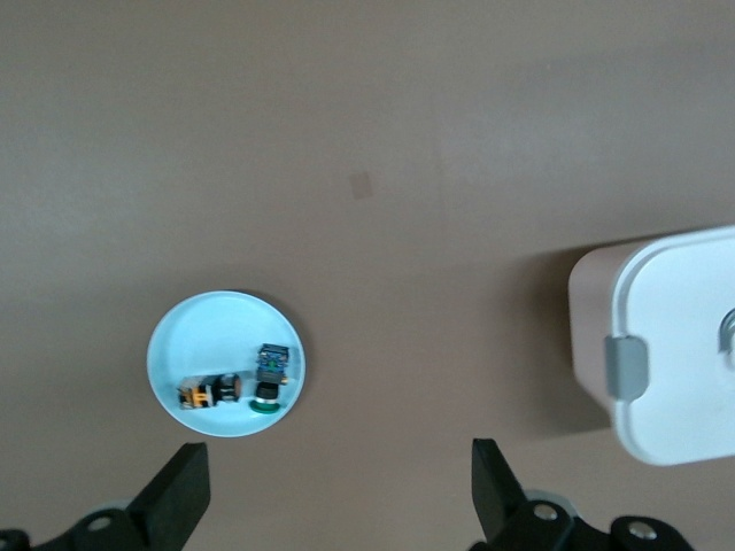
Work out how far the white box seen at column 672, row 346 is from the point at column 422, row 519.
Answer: ~0.388 m
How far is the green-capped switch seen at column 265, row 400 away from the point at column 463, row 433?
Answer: ~0.261 m
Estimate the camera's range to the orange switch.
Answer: ~0.514 m
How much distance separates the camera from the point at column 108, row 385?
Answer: ~0.541 m
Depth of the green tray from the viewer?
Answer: No green tray in view
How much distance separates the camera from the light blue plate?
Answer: ~0.540 m
